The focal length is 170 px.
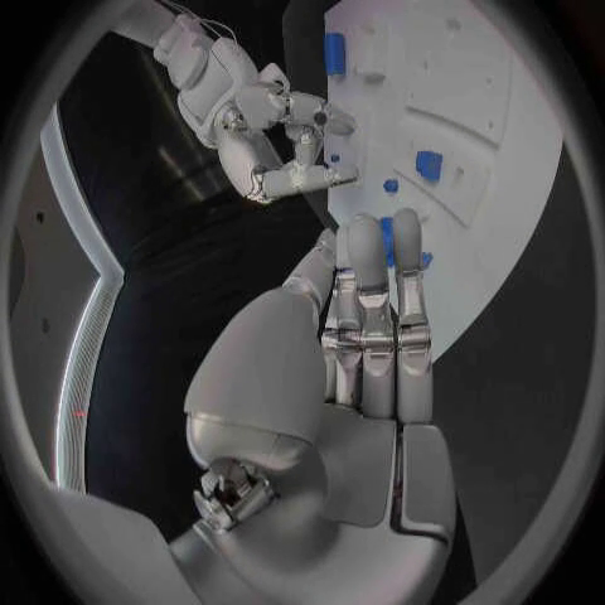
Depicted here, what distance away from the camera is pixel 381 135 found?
18.3 cm

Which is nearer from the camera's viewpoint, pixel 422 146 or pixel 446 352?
pixel 422 146

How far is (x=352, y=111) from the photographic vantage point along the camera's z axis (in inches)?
7.93

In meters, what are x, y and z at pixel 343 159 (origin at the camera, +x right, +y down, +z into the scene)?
(0.070, -0.218, 0.281)

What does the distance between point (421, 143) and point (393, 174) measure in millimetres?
62

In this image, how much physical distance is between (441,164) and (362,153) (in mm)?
140

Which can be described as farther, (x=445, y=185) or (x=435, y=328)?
(x=435, y=328)

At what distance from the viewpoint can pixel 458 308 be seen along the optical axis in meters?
0.151

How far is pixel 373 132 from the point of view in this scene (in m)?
0.195

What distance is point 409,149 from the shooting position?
0.492 ft

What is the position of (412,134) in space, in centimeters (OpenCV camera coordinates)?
(11.9, -15.1, 13.6)

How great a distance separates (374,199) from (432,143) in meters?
0.136

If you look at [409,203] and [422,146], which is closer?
[422,146]

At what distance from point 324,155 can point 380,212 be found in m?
0.231

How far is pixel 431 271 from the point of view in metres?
0.181

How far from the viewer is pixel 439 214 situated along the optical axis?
0.480ft

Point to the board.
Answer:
(503, 140)

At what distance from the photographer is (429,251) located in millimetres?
177
